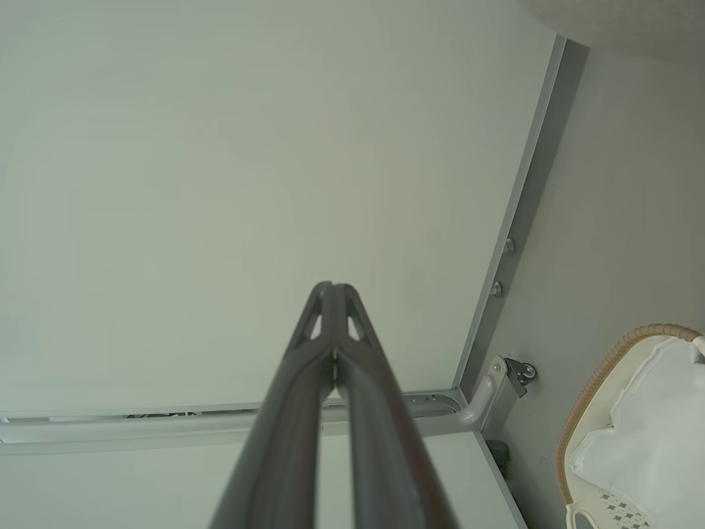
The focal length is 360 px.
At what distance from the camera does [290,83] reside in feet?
1.78

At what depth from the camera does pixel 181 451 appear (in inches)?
27.86

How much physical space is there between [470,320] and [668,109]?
1.686 feet

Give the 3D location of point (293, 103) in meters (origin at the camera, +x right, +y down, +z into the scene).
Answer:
(-0.093, -0.254, 0.559)

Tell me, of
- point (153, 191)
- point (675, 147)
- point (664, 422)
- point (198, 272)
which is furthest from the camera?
point (198, 272)

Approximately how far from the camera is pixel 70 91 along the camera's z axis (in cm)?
48.9

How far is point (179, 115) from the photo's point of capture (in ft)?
1.76

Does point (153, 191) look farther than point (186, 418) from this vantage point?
No

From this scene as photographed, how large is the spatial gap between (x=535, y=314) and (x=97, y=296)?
868mm

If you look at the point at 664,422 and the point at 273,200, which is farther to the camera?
the point at 273,200

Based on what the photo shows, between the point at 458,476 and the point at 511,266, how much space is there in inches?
17.99

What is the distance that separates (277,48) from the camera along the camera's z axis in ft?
1.70

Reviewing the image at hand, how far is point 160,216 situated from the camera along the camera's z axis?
60.6cm

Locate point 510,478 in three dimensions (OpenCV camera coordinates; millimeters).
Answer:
(362, 491, 846)

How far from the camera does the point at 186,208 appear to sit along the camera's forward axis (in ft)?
2.00

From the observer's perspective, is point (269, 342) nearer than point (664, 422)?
No

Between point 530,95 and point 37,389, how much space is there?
3.815ft

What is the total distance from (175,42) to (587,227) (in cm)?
70.1

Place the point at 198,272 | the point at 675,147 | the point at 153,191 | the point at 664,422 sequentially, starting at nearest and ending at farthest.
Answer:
1. the point at 664,422
2. the point at 675,147
3. the point at 153,191
4. the point at 198,272

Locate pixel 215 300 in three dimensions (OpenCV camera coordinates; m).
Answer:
(-0.278, 0.074, 0.712)

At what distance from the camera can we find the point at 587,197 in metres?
0.62

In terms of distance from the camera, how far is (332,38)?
522 mm

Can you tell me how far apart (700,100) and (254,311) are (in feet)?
2.46
